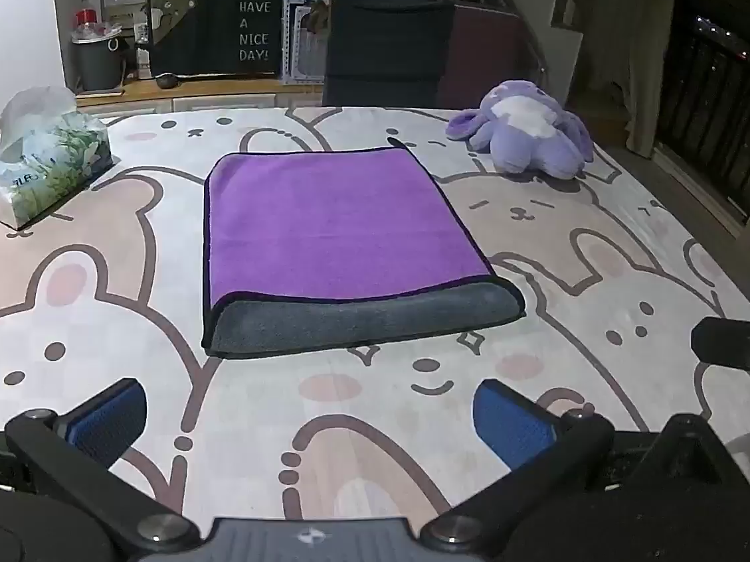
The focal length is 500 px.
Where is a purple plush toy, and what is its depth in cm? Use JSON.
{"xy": [527, 132], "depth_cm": 64.6}
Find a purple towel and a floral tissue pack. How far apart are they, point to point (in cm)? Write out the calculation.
Purple towel: at (323, 249), depth ≈ 51.0 cm
Floral tissue pack: at (50, 150), depth ≈ 52.1 cm
Gap across the image ≈ 34.3 cm
Depth gap = 52.1 - 51.0 = 1.1 cm
Distance = √(gap across the image² + depth gap²) = √(34.3² + 1.1²) = 34.3 cm
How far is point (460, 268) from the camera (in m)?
0.499
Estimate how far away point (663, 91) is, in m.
2.437
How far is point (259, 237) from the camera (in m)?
0.515
